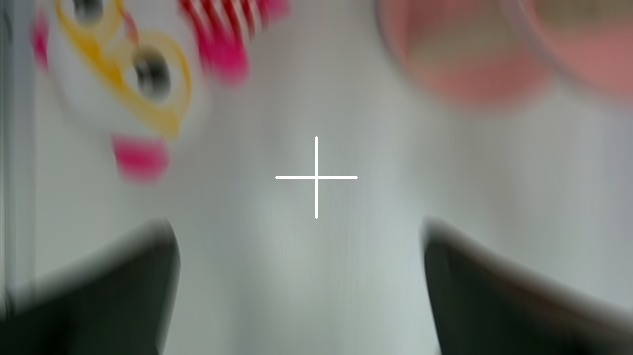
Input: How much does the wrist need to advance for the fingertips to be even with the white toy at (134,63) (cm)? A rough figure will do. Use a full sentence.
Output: Along where the gripper points, the separation between its tips and the white toy at (134,63) is 17cm.
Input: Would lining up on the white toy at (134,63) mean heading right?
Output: No.
